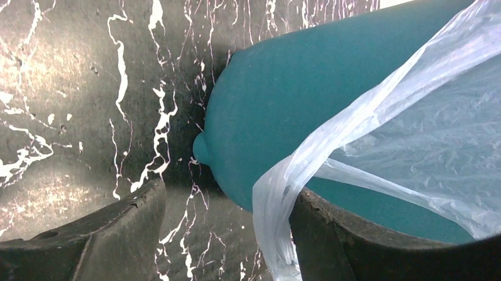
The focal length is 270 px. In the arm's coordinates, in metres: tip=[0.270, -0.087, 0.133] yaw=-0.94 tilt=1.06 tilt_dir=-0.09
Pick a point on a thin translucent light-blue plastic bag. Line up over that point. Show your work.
Thin translucent light-blue plastic bag: pixel (409, 145)
Where the gripper would land: (225, 185)
Offset right in the image: about 0.070 m
Offset up in the image: about 0.022 m
Image right, in the arm's axes = (cos(yaw), sin(yaw)) = (cos(-0.94), sin(-0.94)) = (0.590, -0.808)
Image up, in the arm's axes = (-sin(yaw), cos(yaw)) = (0.808, 0.590)
Move = offset right * image right + offset up * image up = 0.070 * (0.590, -0.808) + 0.022 * (0.808, 0.590) = (0.059, -0.044) m
New position = tip + move = (0.270, -0.087) + (0.059, -0.044) = (0.329, -0.131) m
Distance to move = sqrt(0.059^2 + (-0.044)^2) = 0.074 m
Lined up before moving (within 0.02 m)? 0.074 >= 0.02, so no
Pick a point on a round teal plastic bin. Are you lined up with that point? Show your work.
Round teal plastic bin: pixel (290, 81)
Where the gripper would land: (225, 185)
Offset right in the image: about 0.081 m
Offset up in the image: about 0.062 m
Image right, in the arm's axes = (cos(yaw), sin(yaw)) = (cos(-0.94), sin(-0.94)) = (0.590, -0.808)
Image up, in the arm's axes = (-sin(yaw), cos(yaw)) = (0.808, 0.590)
Move = offset right * image right + offset up * image up = 0.081 * (0.590, -0.808) + 0.062 * (0.808, 0.590) = (0.098, -0.029) m
New position = tip + move = (0.270, -0.087) + (0.098, -0.029) = (0.368, -0.116) m
Distance to move = sqrt(0.098^2 + (-0.029)^2) = 0.102 m
Lined up (within 0.02 m)? 0.102 >= 0.02, so no
